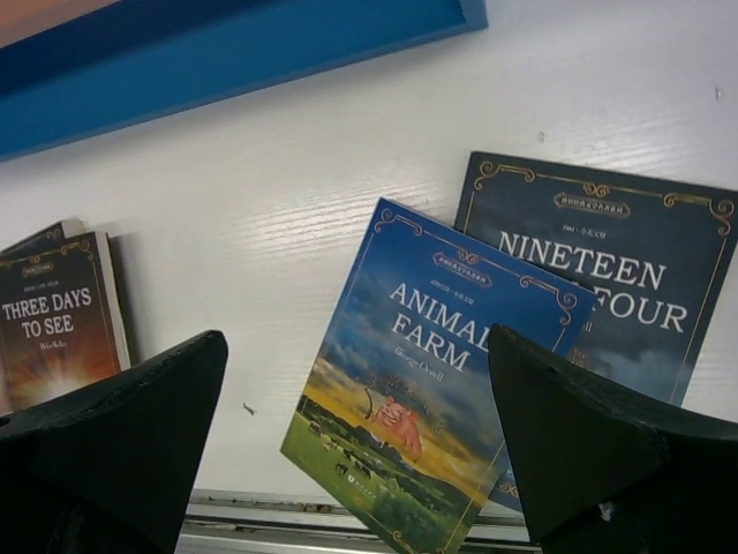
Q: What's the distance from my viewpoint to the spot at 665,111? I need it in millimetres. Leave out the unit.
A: 252
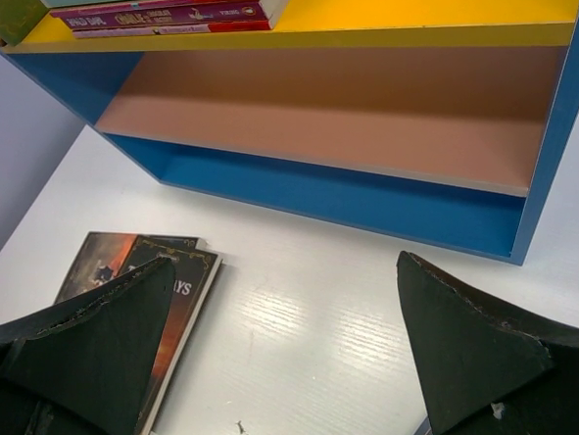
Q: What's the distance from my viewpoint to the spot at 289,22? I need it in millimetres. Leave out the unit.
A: 217
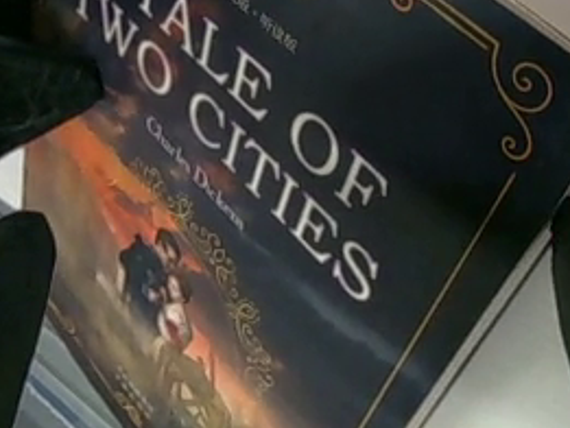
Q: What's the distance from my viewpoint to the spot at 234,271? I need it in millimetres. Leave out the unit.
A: 205
